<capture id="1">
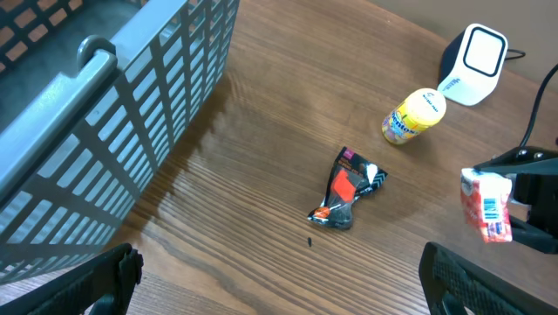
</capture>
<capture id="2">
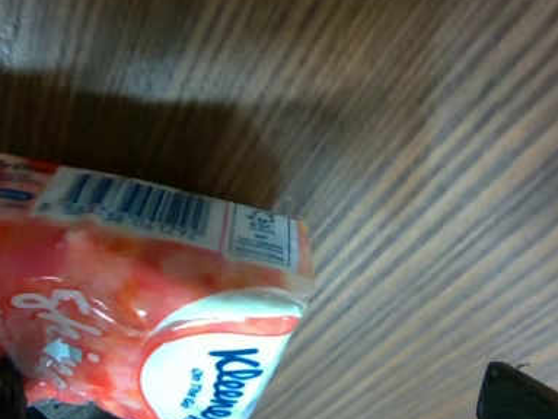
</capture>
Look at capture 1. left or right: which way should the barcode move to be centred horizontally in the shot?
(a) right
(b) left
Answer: b
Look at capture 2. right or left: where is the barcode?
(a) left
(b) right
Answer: a
